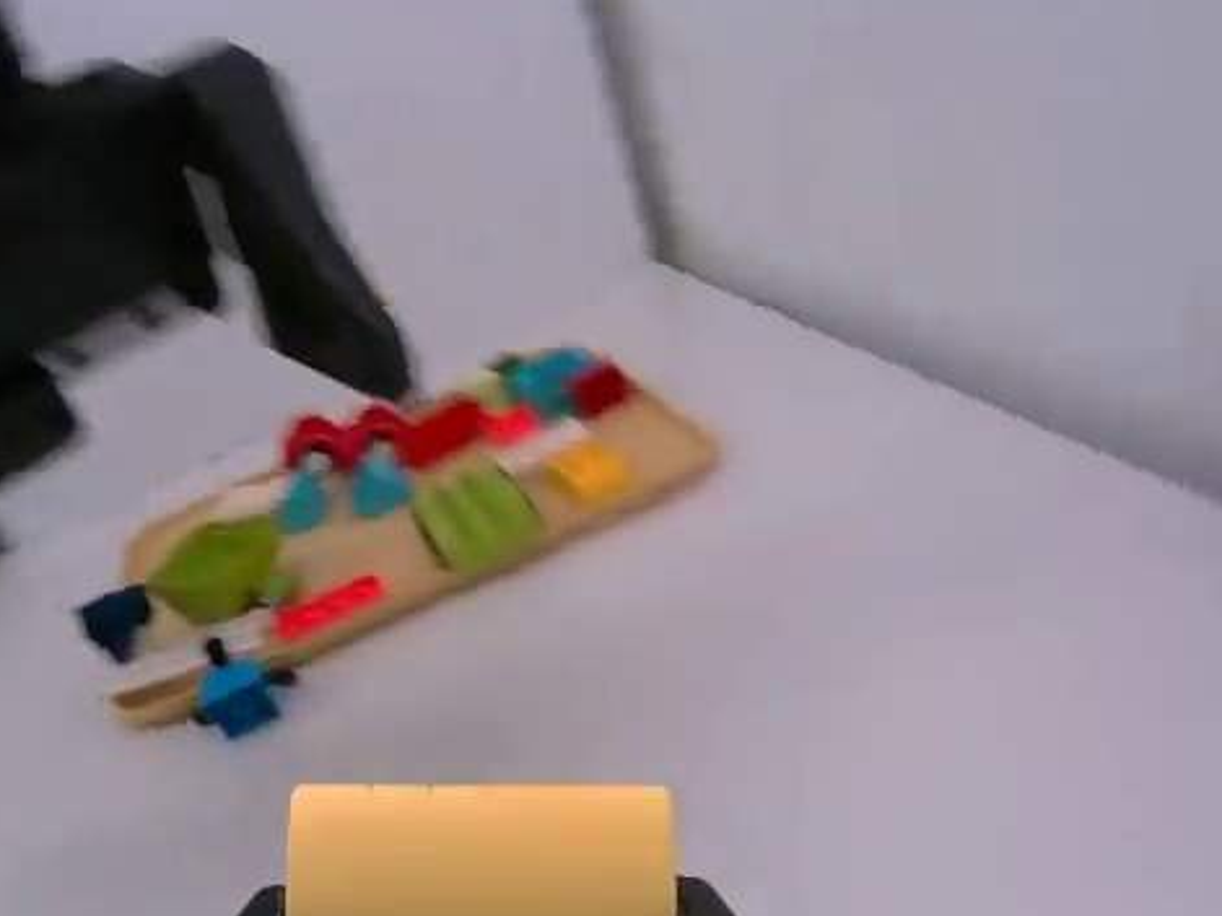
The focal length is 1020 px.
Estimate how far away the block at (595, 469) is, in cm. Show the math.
Actual size: about 3.9 cm
Opposite edges: (563, 486), (621, 457)
Apparent size = sqrt((621 - 563)^2 + (486 - 457)^2) = 65 px
Distance = focal length * actual size / apparent size = 1020 * 3.9 / 65 = 61.2 cm
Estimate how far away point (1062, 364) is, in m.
0.514
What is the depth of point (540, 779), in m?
0.428
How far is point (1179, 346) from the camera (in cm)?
44.5
